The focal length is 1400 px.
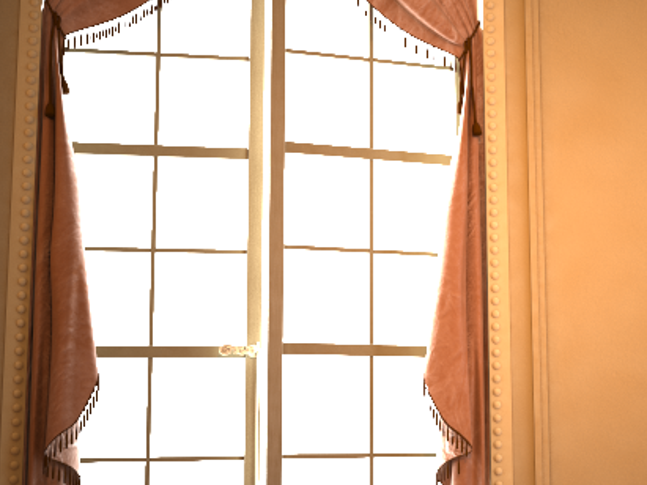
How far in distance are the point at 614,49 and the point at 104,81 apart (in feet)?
5.18

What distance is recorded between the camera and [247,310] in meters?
4.35

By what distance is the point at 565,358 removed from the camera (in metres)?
4.11

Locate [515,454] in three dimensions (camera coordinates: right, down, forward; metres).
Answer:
(0.56, 0.62, 4.08)

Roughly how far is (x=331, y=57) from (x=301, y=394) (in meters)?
1.07

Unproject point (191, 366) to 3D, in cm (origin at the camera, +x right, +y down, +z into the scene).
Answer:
(-39, 37, 432)

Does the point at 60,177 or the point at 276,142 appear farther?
the point at 276,142

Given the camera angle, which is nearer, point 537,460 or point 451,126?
point 537,460

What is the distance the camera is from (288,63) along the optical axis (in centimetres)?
442

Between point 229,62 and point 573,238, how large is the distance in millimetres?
1234

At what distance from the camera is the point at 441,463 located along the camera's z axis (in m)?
4.08

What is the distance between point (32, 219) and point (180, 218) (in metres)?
0.49

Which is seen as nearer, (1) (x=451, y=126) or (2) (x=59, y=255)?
(2) (x=59, y=255)

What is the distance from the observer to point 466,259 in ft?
13.7

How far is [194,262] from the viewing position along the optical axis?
14.4 ft

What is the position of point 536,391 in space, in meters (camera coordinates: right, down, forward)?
(0.62, 0.44, 4.08)

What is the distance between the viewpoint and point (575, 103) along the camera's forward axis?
4.24 m

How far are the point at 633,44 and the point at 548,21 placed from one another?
276 millimetres

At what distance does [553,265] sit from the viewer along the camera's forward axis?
4162 millimetres

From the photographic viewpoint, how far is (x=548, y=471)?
4.04m

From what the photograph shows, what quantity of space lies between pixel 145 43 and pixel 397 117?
32.1 inches
